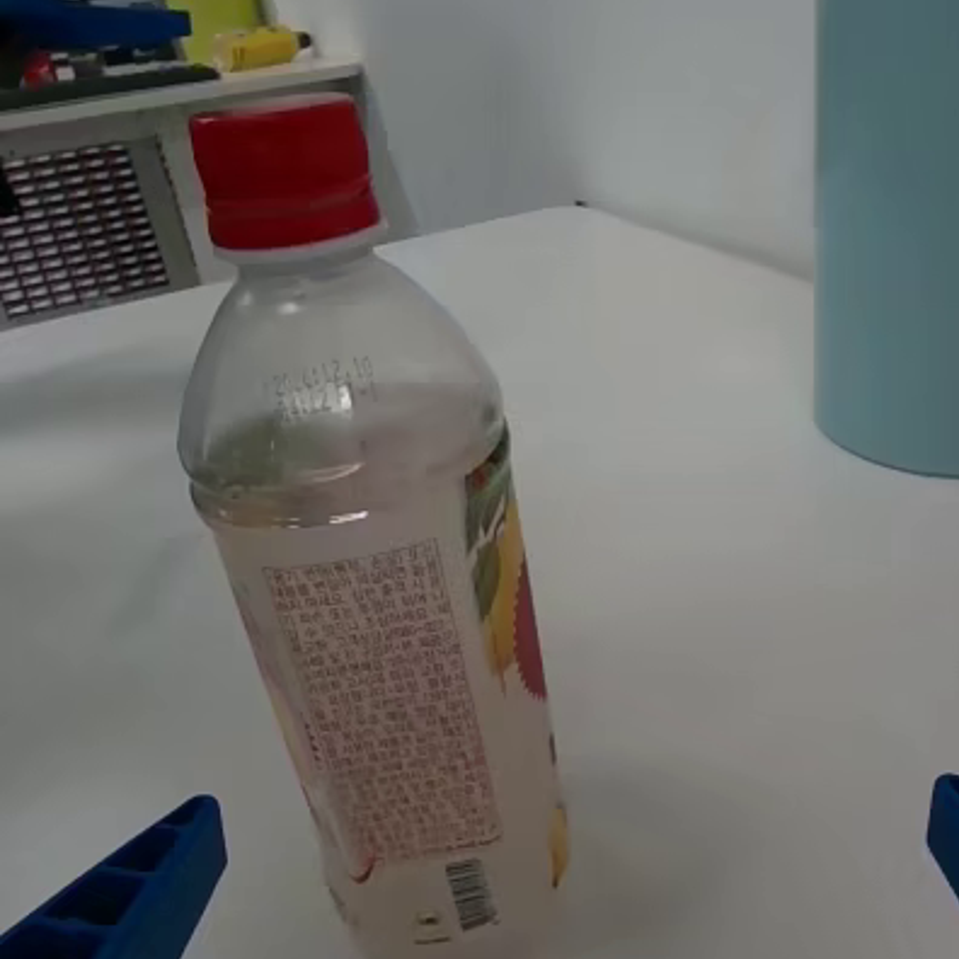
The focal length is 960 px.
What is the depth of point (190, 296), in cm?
86.5
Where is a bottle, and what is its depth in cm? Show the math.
Position in the image: (357, 485)
Edge pixels: (228, 577), (512, 493)
Span in the image = √((512 - 228)² + (577 - 493)²) = 296 px
Physical span ≈ 5.9 cm
Depth = focal length · physical span / span in the image = 960 · 5.9 / 296 = 19.1 cm
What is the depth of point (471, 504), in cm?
18.8
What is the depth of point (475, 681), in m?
0.21
